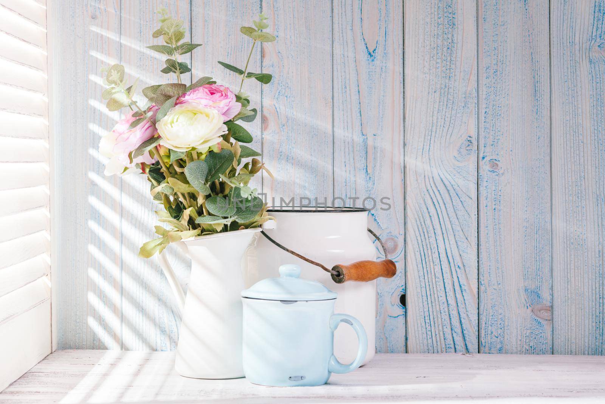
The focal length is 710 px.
### The white ceramic pitcher — how long is it?
151 millimetres

### Compute the real length of the mug lid.
94 millimetres

### What's the distance to the bouquet of flowers from the camera position?
686 millimetres

### Determine the physical width of the bouquet of flowers.
147 millimetres

### Edge to edge, how wide is the wooden handle grip?
22 millimetres

